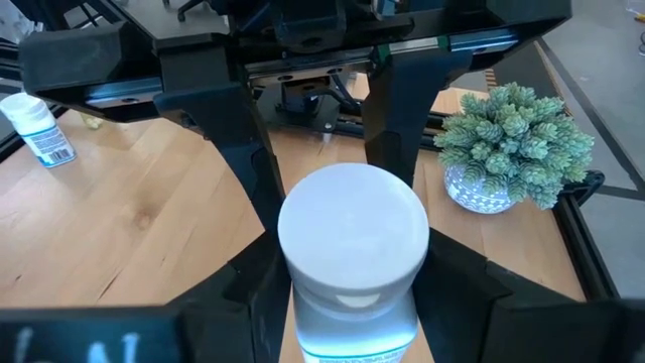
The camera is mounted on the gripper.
> Operator question: how far should I jog the arm left/right and up/down to center on the white bottle seen at (25, 110)? Answer in a sentence.
Aiming the tool tip at the white bottle seen at (25, 110) without moving forward requires 348 millimetres left and 5 millimetres up.
> The white bottle seen at (25, 110) — depth? Answer in a sentence.
The range from the camera to the white bottle seen at (25, 110) is 365 millimetres.
